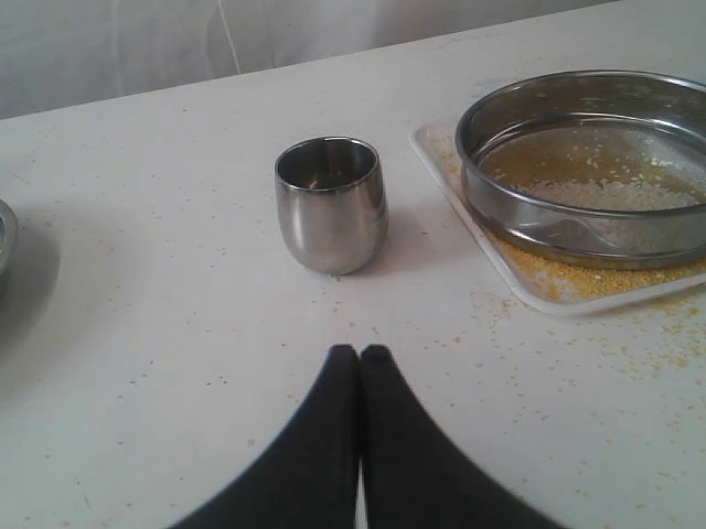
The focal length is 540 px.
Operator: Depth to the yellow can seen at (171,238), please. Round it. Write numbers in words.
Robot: Not in view.
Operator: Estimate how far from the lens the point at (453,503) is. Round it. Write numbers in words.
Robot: Six centimetres.
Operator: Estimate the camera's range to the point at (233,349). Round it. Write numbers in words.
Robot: Thirty-two centimetres.
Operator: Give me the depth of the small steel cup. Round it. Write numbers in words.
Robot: Thirty-two centimetres.
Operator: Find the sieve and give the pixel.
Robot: (590,165)
